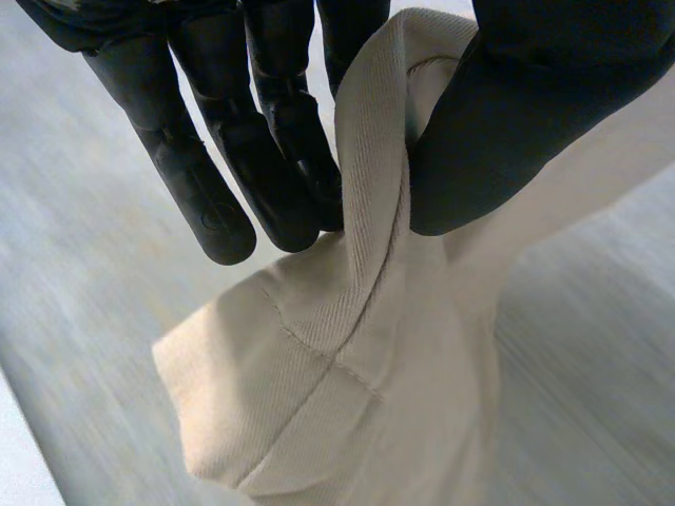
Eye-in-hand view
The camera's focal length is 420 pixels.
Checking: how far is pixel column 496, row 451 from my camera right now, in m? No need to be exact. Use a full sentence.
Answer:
The depth of pixel column 496, row 451 is 0.50 metres.
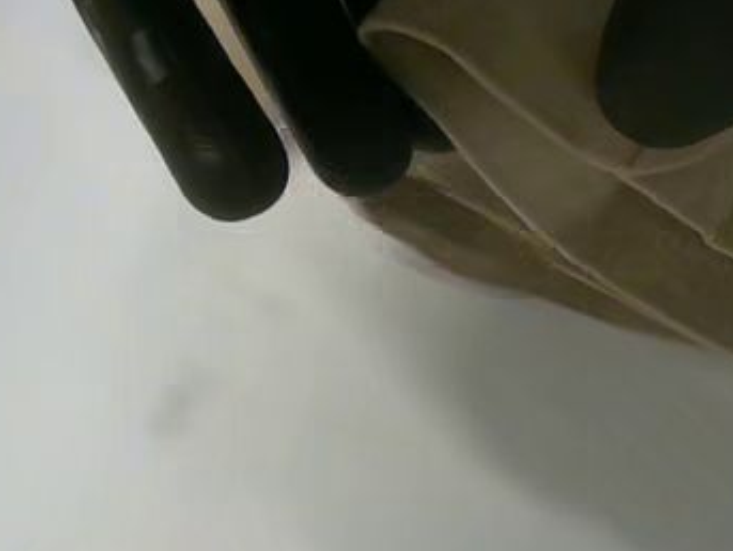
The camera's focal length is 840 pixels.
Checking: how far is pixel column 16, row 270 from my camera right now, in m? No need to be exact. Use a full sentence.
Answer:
The depth of pixel column 16, row 270 is 0.44 metres.
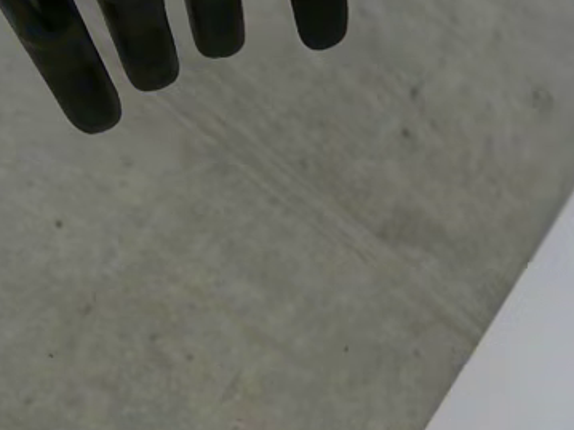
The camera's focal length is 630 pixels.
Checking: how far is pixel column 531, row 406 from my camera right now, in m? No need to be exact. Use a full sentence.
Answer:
The depth of pixel column 531, row 406 is 0.38 metres.
